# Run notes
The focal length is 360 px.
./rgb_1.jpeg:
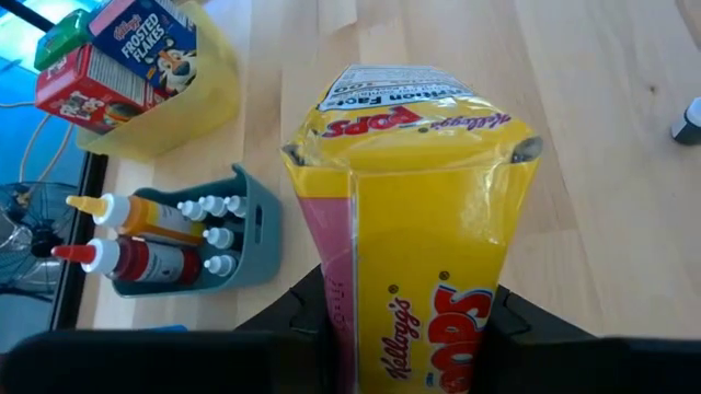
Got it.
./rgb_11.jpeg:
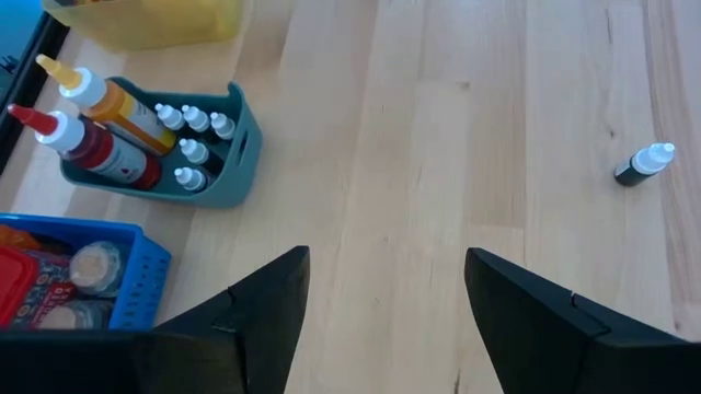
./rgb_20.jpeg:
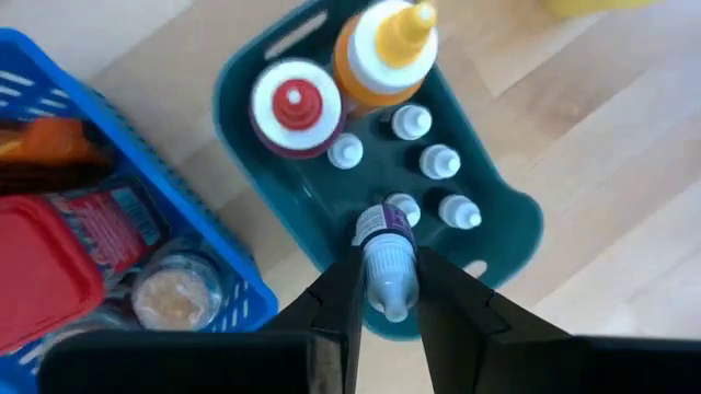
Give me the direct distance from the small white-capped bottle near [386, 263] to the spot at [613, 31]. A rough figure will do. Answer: 9 in
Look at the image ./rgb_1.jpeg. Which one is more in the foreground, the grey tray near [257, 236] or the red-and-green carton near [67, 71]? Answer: The grey tray
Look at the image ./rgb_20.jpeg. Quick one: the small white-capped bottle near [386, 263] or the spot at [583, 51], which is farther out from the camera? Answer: The spot at [583, 51]
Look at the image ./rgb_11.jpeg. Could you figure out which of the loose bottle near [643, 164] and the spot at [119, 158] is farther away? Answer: The spot at [119, 158]
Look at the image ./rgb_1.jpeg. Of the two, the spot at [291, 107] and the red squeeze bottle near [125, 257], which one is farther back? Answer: The spot at [291, 107]
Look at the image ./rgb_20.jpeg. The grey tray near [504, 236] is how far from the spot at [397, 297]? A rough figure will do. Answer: 5 in
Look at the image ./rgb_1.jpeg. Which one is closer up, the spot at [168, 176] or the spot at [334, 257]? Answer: The spot at [334, 257]
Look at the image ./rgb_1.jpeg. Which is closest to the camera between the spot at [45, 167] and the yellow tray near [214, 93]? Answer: The yellow tray near [214, 93]
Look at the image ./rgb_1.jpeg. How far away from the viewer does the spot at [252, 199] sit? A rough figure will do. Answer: 11 in
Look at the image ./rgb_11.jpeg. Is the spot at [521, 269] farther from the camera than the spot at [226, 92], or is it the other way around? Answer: The spot at [226, 92]
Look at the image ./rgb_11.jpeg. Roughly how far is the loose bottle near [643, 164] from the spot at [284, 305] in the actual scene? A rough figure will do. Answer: 11 in
